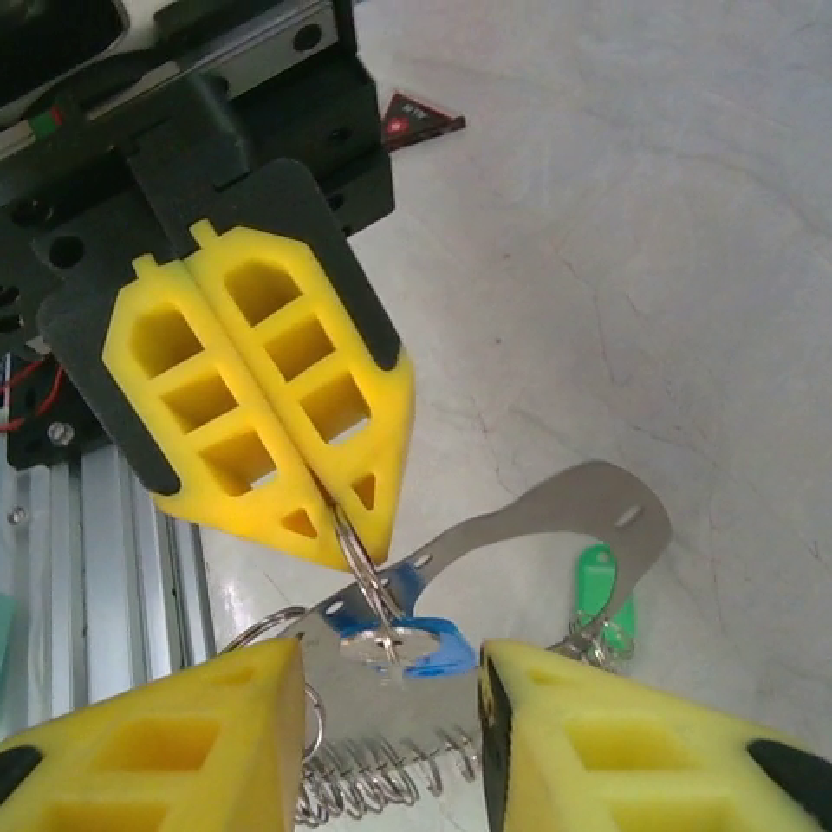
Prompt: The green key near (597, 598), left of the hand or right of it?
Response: right

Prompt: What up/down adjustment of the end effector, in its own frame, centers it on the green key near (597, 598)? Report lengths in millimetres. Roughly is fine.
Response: 118 down

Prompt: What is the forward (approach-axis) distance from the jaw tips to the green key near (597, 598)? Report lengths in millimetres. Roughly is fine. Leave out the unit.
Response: 152

